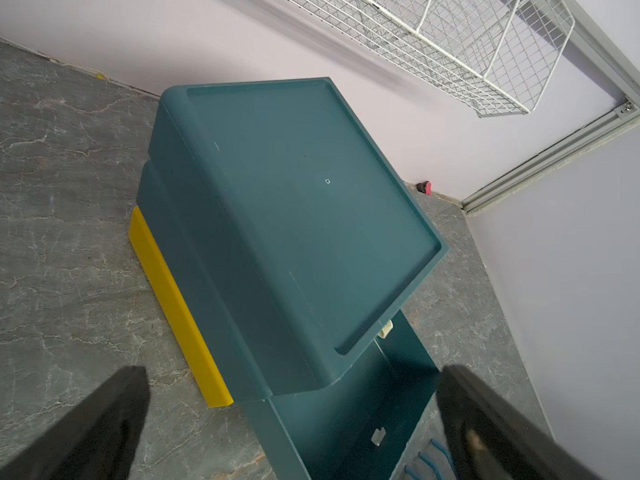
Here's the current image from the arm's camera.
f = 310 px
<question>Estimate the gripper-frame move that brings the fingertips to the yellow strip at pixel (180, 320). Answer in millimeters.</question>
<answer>Using the gripper's own axes, the move from the fingertips to the yellow strip at pixel (180, 320) is 105 millimeters left, 144 millimeters down and 163 millimeters forward.</answer>
